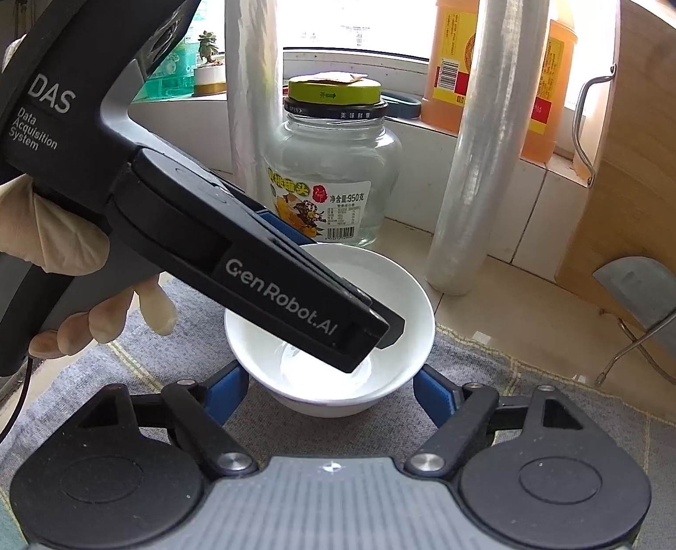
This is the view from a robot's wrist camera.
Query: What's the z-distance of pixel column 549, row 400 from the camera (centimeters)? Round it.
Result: Estimated at 8cm.
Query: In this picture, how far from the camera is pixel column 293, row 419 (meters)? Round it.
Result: Estimated at 0.17m.
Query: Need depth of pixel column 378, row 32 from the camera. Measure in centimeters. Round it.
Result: Estimated at 36cm.
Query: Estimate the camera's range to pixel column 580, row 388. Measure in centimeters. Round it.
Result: Its depth is about 19cm.
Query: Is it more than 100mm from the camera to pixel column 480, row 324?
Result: Yes
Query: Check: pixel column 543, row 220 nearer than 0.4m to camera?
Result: Yes
